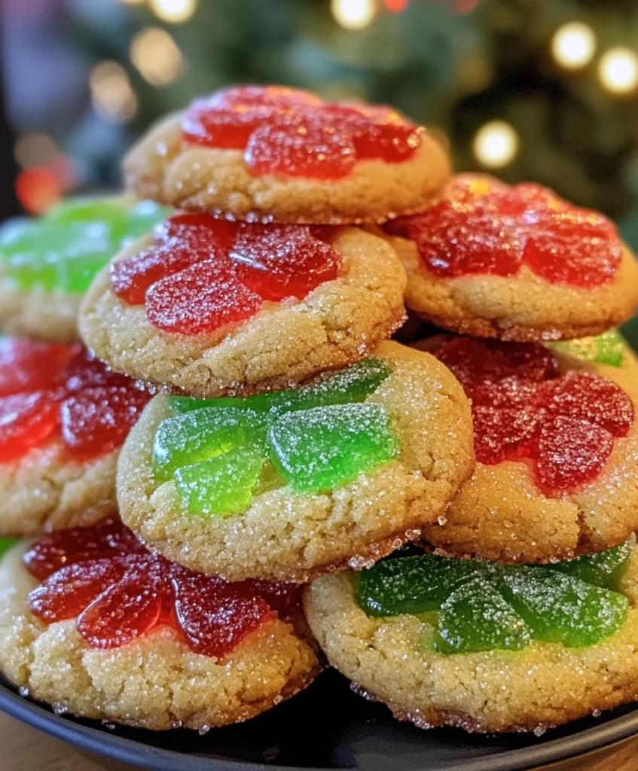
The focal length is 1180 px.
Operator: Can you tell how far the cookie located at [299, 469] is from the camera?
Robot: 22.1 cm
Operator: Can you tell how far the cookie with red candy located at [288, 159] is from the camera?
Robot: 25.2 cm
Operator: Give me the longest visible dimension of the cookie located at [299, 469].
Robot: 6.7 cm
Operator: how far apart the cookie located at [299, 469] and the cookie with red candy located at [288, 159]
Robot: 7.1 cm
